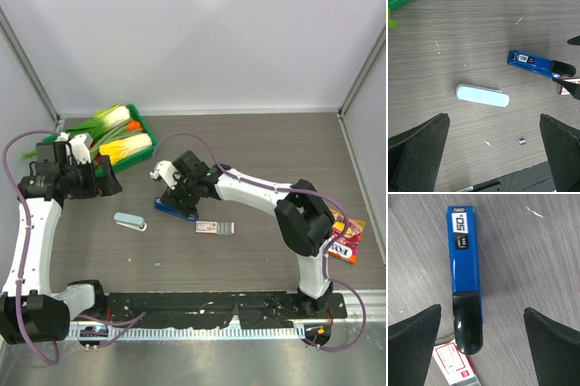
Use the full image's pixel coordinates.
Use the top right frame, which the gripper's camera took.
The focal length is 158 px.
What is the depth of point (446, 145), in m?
0.342
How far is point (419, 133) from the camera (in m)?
0.093
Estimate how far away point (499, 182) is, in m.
0.402
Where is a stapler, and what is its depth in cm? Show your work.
Position in the image: (535, 64)
Opposite edges: (508, 57), (574, 74)
Apparent size = sqrt((574 - 508)^2 + (74 - 57)^2) = 68 px
Real size: about 15.1 cm
Depth = focal length * real size / apparent size = 158 * 15.1 / 68 = 35.1 cm
